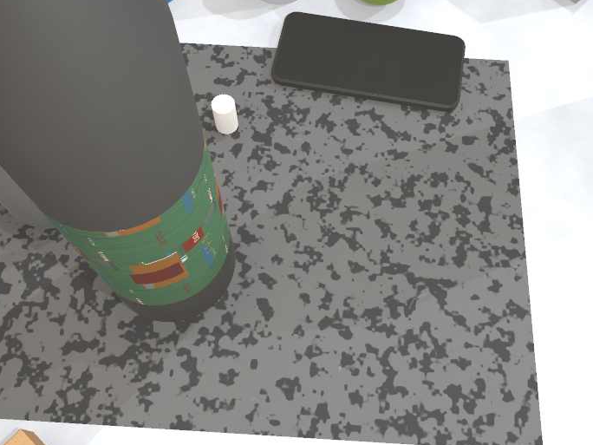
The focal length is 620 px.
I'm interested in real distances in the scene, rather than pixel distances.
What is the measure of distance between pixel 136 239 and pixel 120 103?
96 millimetres

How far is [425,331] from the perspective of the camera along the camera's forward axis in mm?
422

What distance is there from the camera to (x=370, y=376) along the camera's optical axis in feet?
1.34

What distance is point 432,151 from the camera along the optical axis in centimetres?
48.0

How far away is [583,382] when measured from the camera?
40.7 centimetres

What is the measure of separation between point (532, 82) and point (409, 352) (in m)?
0.25

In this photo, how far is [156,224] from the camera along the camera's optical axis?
0.29 meters

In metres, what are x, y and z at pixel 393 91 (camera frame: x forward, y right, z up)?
(0.493, 0.077, 0.104)

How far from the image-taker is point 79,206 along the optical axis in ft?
0.85

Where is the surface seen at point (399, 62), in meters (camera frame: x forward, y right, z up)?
(0.504, 0.084, 0.130)

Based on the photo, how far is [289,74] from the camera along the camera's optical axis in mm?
500

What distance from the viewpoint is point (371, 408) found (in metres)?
0.40

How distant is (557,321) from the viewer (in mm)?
424

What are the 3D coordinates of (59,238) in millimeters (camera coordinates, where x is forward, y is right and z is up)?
(452, -171, -12)

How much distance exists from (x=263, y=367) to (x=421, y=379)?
0.343 feet

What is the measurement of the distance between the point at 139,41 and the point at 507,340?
0.32 meters
